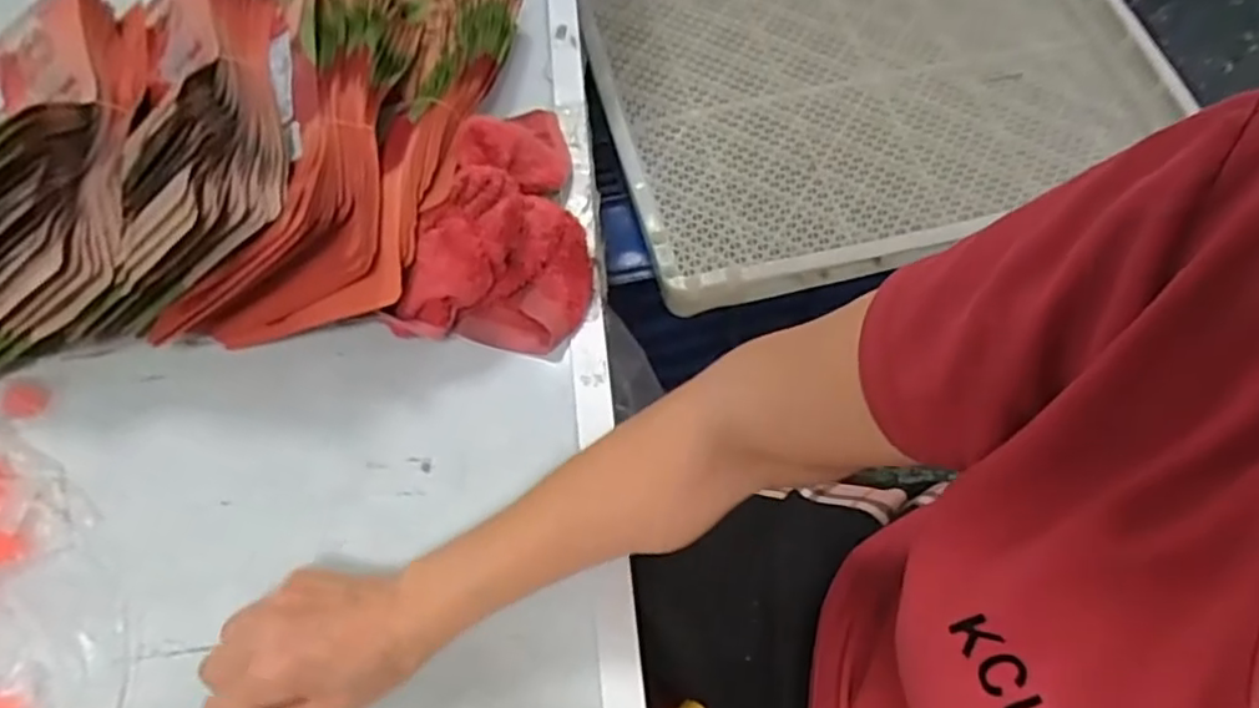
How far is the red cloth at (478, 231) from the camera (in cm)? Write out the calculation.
Opposite edges: (532, 111), (532, 354)
Physical size ~ 17.1 cm
Size in pixels = 354 - 111 = 243 px
Focal length ~ 770 px
Distance from the camera = focal length * physical size / size in pixels = 770 * 17.1 / 243 = 54.2 cm
